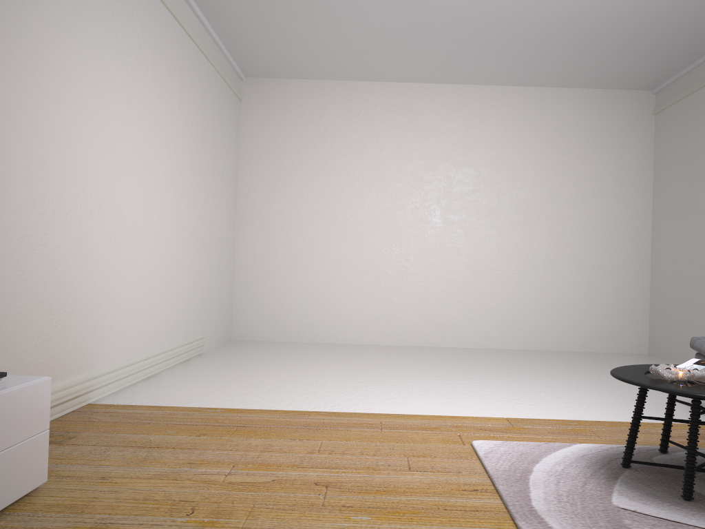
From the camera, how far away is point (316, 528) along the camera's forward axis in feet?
6.66

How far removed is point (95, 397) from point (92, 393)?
6 centimetres

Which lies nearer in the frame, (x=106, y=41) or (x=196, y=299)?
(x=106, y=41)

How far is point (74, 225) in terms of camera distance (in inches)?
138

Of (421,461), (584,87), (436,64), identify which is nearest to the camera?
(421,461)

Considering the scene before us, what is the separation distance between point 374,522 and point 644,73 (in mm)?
6396

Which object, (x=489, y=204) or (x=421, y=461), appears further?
(x=489, y=204)

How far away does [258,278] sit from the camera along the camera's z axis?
7.44m

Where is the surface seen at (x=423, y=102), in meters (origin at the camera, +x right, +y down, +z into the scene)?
(0.57, -1.98, 7.46)

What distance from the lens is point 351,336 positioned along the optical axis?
24.4ft

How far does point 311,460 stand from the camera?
2.76m

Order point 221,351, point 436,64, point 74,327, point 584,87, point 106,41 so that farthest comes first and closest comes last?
point 584,87, point 436,64, point 221,351, point 106,41, point 74,327

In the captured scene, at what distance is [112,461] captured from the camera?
265 cm

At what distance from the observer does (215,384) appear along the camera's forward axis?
4.57 m

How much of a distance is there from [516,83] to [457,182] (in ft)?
4.52

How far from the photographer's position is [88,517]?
2.06 metres

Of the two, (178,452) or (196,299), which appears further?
(196,299)

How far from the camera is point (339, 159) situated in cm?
745

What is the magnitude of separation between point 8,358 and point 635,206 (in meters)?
6.78

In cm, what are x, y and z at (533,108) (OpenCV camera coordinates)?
(192, -192, 746)

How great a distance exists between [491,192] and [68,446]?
5.67 metres

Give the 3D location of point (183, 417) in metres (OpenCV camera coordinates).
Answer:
(-1.10, 0.87, 3.46)

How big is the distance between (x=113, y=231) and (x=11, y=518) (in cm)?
232
